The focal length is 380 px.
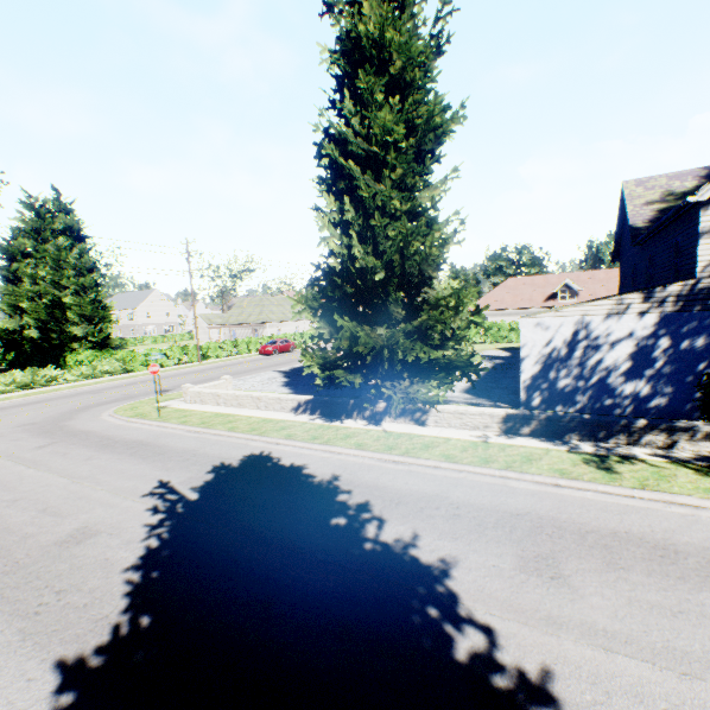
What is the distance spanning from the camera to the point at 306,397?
50.3ft

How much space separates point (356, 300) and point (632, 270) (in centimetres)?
1967

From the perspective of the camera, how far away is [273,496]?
28.3 feet

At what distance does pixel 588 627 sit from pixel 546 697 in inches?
49.2

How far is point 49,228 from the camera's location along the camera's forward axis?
5399 centimetres

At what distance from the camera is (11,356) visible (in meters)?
44.4

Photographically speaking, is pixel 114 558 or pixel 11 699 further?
pixel 114 558

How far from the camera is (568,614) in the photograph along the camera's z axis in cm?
493

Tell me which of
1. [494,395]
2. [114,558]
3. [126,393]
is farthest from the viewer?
[126,393]

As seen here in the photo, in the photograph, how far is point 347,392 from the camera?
778 inches

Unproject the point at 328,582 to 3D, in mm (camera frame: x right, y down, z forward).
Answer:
(-413, 3488, 5749)

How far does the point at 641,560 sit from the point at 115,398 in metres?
24.1

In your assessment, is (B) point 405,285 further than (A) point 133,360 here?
No

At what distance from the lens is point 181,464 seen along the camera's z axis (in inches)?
429

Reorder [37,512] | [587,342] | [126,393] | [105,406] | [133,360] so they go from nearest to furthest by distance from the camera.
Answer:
1. [37,512]
2. [587,342]
3. [105,406]
4. [126,393]
5. [133,360]

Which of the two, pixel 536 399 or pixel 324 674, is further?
pixel 536 399

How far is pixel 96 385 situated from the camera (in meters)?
26.6

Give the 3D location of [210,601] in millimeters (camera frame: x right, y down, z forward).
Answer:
(-2119, 3616, 5479)

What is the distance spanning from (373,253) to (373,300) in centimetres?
160

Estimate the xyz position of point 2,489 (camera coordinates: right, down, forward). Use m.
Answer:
(-9.26, 3.55, 9.82)

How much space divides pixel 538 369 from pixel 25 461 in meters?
17.8

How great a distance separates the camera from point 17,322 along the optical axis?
150 feet

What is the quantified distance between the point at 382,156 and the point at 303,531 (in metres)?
11.0
